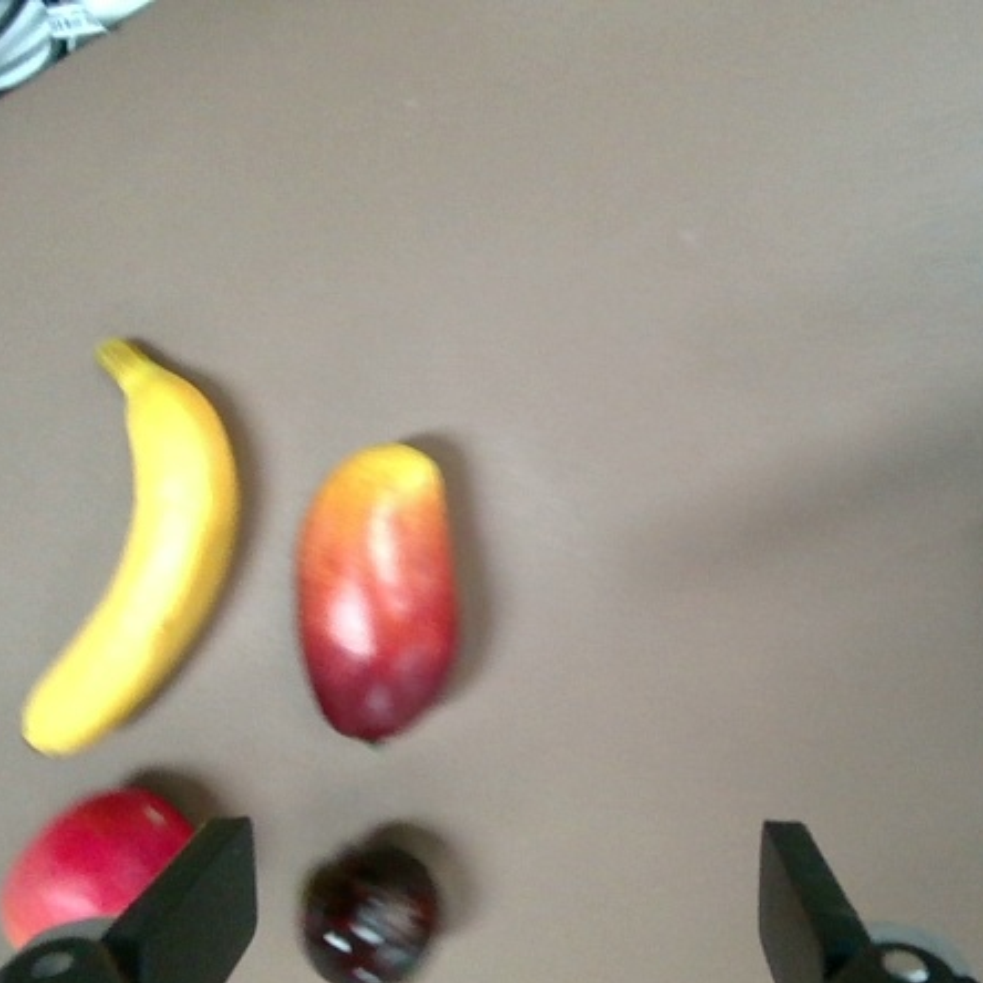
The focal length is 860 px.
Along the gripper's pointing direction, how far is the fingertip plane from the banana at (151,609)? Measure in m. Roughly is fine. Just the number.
0.20

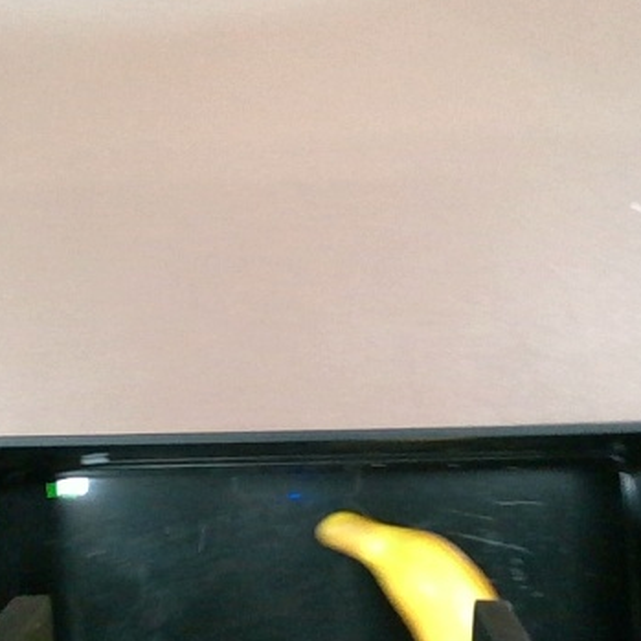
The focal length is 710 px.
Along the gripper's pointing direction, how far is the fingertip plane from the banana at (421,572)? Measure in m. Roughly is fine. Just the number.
0.15

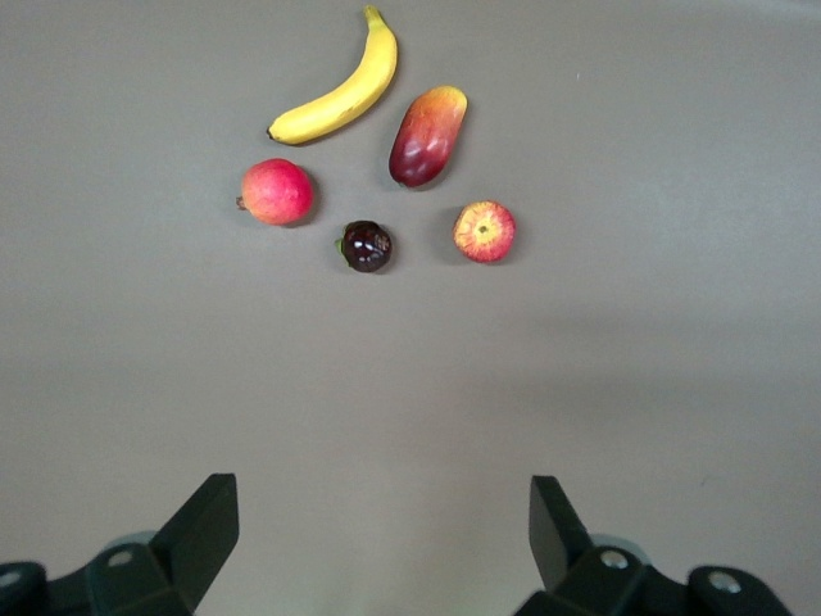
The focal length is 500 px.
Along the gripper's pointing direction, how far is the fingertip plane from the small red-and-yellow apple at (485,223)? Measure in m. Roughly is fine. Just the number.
0.39

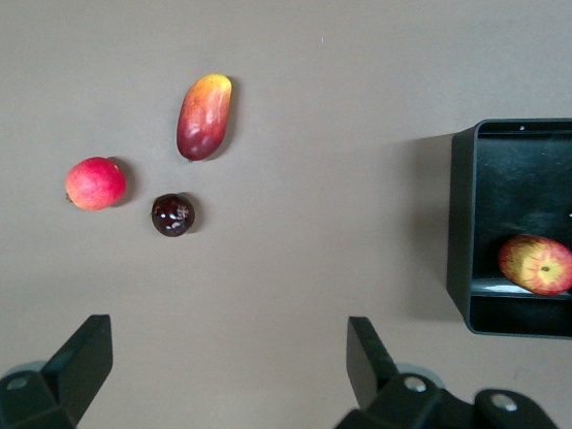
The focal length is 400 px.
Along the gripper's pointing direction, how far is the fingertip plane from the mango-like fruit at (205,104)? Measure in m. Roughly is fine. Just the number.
0.37

